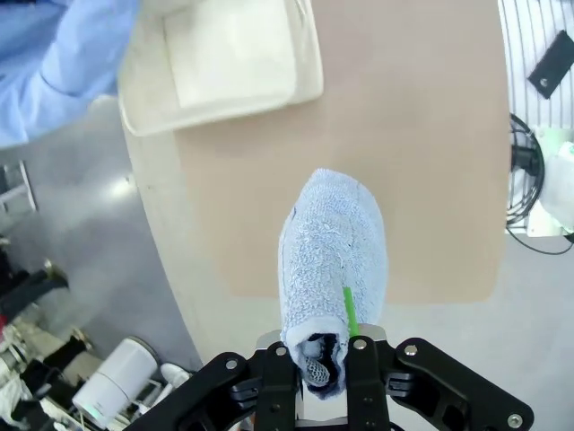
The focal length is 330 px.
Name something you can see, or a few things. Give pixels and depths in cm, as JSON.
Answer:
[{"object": "grey-blue cone towel", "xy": [333, 252], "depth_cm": 15.0}]

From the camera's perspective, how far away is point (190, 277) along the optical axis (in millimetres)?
2007

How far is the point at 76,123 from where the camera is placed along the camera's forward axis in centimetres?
184.5

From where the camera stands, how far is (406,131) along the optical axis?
46.7cm

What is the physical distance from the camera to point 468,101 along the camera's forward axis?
0.415 m

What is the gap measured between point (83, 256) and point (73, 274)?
0.405m

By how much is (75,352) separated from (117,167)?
253.4cm

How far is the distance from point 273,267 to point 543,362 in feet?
4.931

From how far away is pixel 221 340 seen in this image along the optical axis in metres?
2.190

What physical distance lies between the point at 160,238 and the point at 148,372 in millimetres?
1437

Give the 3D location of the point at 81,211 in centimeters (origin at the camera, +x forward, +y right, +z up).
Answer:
(217.5, -158.7, 6.5)

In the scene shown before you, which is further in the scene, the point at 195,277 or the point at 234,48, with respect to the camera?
the point at 195,277

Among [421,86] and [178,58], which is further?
[178,58]

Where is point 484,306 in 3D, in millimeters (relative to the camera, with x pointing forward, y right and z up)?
(1010, 730, -318)

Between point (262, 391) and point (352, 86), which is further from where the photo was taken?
point (352, 86)

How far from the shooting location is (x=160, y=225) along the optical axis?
1906mm

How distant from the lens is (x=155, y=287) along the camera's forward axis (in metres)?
2.203

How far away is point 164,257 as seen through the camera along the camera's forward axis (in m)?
2.014
